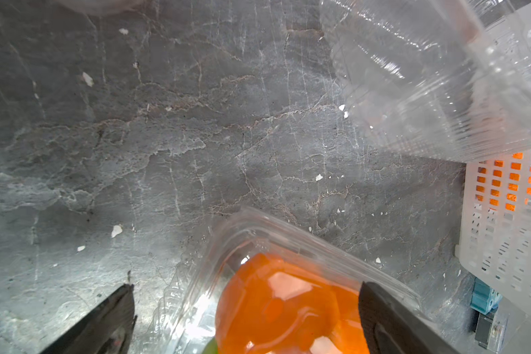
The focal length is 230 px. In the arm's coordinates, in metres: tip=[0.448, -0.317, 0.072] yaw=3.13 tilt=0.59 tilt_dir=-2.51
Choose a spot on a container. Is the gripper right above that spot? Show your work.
Container: pixel (252, 235)
Going straight down, the gripper lands at: (207, 248)
Error right in the image ~ 0.031 m
Error up in the image ~ 0.001 m
Image right, in the arm's axes = (cos(yaw), sin(yaw)) = (cos(3.13), sin(3.13)) = (-1.000, 0.012)
Image up, in the arm's axes = (-sin(yaw), cos(yaw)) = (-0.012, -1.000)
Move = error right * image right + error up * image up = 0.031 * (-1.000, 0.012) + 0.001 * (-0.012, -1.000) = (-0.031, -0.001) m
New position = tip + move = (0.448, -0.317) + (-0.031, -0.001) = (0.417, -0.318) m
Length of the move = sqrt((-0.031)**2 + (-0.001)**2) = 0.031 m
Lined up (within 0.02 m)? 0.031 >= 0.02, so no
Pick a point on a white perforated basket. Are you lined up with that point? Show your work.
White perforated basket: pixel (518, 231)
Going straight down, the gripper lands at: (207, 248)
Error right in the image ~ 0.312 m
Error up in the image ~ -0.029 m (as if seen from straight overhead; perspective puts the point's pixel above the landing spot)
Image right, in the arm's axes = (cos(yaw), sin(yaw)) = (cos(3.13), sin(3.13)) = (-1.000, 0.012)
Image up, in the arm's axes = (-sin(yaw), cos(yaw)) = (-0.012, -1.000)
Move = error right * image right + error up * image up = 0.312 * (-1.000, 0.012) + (-0.029) * (-0.012, -1.000) = (-0.312, 0.033) m
New position = tip + move = (0.448, -0.317) + (-0.312, 0.033) = (0.136, -0.284) m
Length of the move = sqrt((-0.312)**2 + 0.033**2) = 0.314 m
Lined up (within 0.02 m)? 0.314 >= 0.02, so no
